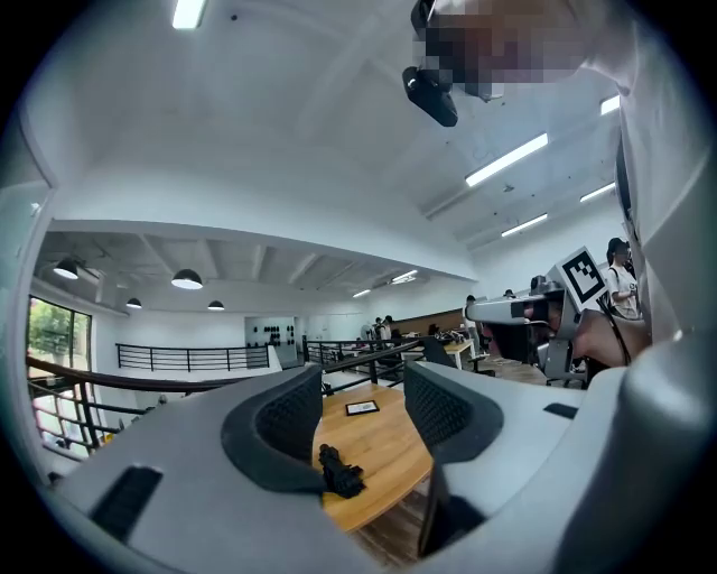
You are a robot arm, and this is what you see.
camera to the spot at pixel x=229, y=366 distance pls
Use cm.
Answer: 503 centimetres
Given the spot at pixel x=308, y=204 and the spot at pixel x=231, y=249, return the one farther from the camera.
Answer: the spot at pixel x=231, y=249
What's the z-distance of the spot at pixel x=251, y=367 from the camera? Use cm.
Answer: 562 centimetres
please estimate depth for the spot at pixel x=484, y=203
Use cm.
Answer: 346 centimetres
